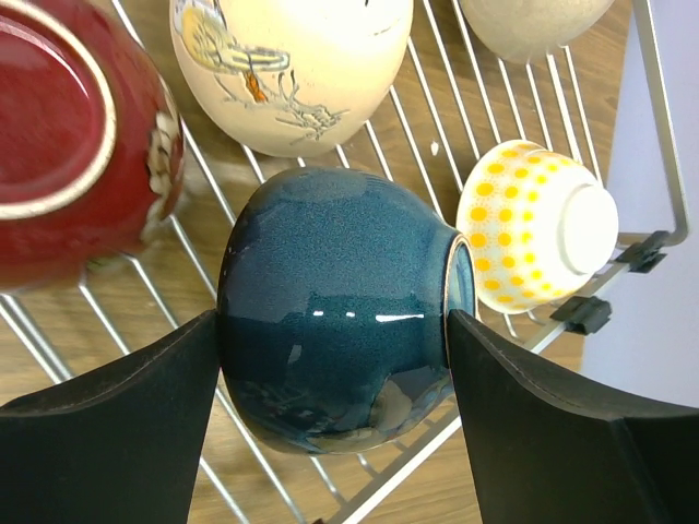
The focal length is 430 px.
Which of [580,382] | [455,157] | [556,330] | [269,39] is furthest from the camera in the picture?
[455,157]

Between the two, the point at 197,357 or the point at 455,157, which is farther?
the point at 455,157

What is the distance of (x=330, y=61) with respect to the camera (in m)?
0.164

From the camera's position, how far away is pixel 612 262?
13.50 inches

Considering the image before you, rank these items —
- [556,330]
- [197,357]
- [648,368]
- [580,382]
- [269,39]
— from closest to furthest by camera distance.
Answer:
[580,382]
[197,357]
[269,39]
[556,330]
[648,368]

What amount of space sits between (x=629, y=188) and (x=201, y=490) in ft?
1.573

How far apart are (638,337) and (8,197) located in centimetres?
50.5

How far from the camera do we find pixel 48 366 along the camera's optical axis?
20.5cm

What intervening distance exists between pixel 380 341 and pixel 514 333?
0.288 meters

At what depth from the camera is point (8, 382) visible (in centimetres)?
20.5

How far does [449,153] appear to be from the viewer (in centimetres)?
32.3

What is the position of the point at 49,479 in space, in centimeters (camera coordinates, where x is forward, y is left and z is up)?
(6.6, 4.7, -3.4)

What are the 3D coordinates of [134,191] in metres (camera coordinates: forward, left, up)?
(0.139, 0.071, 0.024)

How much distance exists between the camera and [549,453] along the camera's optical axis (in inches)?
2.75

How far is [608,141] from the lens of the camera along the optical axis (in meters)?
0.424

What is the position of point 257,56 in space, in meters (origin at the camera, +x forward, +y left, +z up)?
(0.162, 0.036, 0.079)

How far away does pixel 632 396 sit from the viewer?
74 millimetres

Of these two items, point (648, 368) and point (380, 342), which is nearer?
point (380, 342)

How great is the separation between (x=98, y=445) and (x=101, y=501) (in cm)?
1.0

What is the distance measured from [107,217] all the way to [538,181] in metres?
0.227

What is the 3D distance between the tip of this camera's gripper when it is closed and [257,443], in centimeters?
16.1

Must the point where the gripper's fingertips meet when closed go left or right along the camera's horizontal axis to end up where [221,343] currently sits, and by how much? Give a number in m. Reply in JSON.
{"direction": "left", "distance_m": 0.037}

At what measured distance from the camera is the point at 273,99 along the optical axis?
176 mm

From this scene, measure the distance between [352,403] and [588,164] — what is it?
389mm

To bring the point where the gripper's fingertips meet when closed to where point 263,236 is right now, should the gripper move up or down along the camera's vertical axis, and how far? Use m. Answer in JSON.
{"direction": "up", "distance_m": 0.028}

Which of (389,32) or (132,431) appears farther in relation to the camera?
(389,32)

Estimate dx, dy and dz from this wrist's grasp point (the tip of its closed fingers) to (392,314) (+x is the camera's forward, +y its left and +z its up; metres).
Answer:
(-0.022, -0.018, 0.005)
